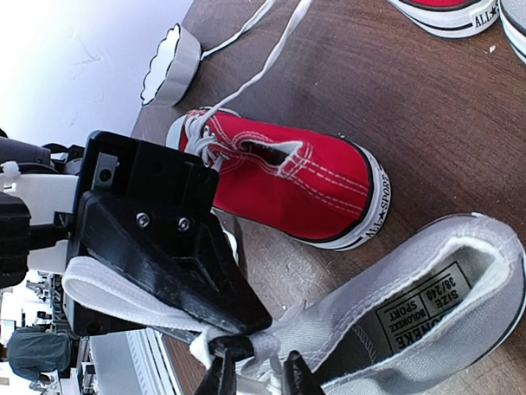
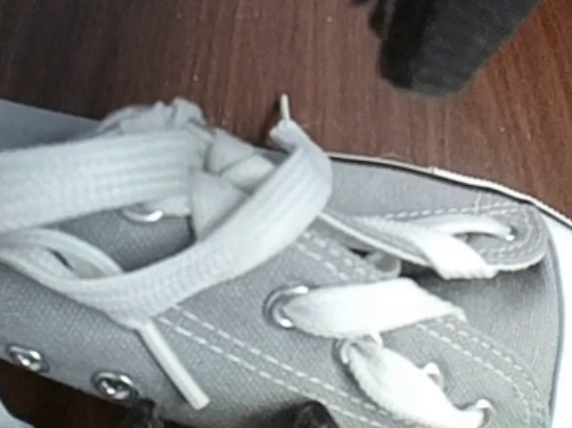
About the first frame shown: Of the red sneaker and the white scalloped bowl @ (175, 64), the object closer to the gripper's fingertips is the red sneaker.
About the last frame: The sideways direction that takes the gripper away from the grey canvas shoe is right.
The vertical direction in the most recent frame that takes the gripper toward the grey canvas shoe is up.
